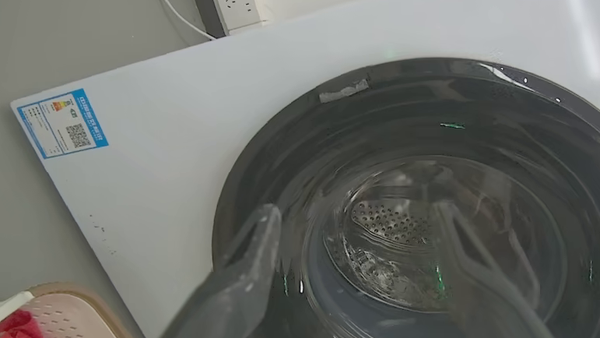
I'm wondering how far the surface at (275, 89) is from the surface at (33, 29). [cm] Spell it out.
Forty-two centimetres

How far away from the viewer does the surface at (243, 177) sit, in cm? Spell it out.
Forty-three centimetres

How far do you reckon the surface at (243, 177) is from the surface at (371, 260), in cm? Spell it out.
Twenty-one centimetres

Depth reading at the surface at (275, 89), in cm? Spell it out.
Forty-one centimetres

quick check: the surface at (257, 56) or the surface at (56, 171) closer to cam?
The surface at (257, 56)

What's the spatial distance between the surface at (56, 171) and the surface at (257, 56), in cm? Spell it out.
Thirty-four centimetres

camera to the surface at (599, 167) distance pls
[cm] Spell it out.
Thirty-one centimetres

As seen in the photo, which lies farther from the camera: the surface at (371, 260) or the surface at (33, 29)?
The surface at (33, 29)

